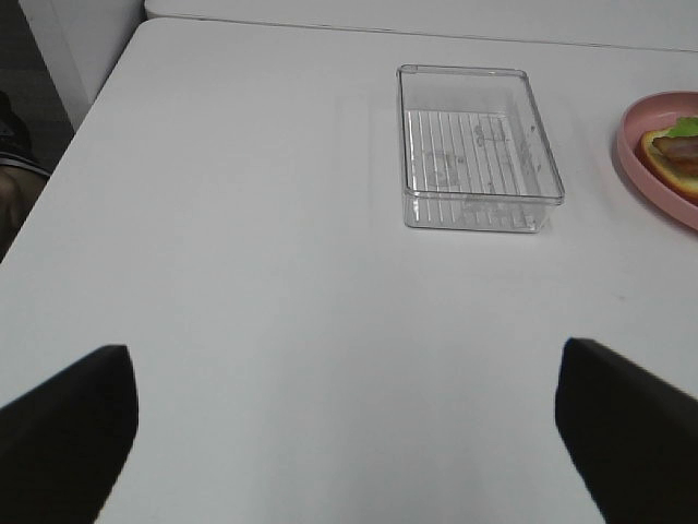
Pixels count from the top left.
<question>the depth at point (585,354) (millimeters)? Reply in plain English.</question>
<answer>Looks like 109 mm.</answer>
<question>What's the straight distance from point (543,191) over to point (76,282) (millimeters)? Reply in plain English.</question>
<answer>I get 397 mm.</answer>
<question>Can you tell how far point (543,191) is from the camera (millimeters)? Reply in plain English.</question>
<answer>I'd say 482 mm.</answer>
